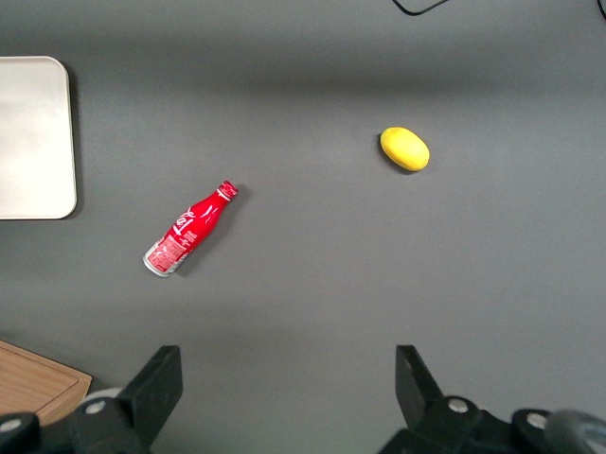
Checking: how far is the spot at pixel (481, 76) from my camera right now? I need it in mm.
573
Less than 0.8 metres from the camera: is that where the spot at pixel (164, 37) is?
Yes
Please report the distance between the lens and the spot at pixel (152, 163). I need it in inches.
22.8
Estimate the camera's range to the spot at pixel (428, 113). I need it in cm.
57.8
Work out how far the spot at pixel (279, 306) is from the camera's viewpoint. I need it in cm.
60.9
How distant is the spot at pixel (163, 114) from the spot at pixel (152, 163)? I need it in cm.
7.5
